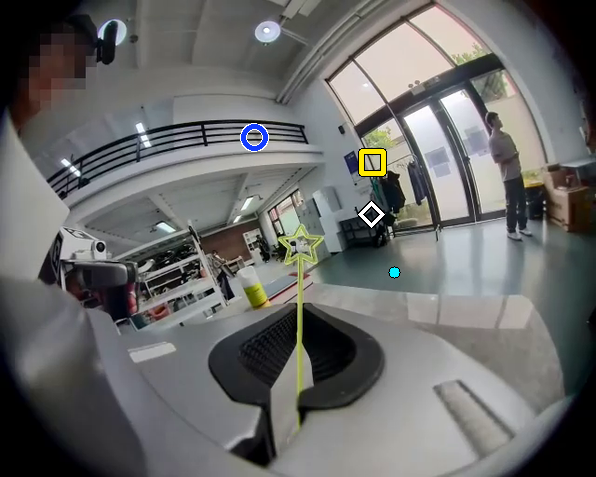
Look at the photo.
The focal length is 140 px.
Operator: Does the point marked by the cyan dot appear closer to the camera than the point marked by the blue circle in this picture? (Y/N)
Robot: Y
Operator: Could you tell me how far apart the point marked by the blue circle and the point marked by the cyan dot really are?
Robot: 3.65 metres
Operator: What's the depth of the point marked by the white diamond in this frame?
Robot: 2.84 metres
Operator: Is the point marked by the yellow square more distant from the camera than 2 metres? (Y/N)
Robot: Y
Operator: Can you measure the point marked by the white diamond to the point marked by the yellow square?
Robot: 1.18 metres
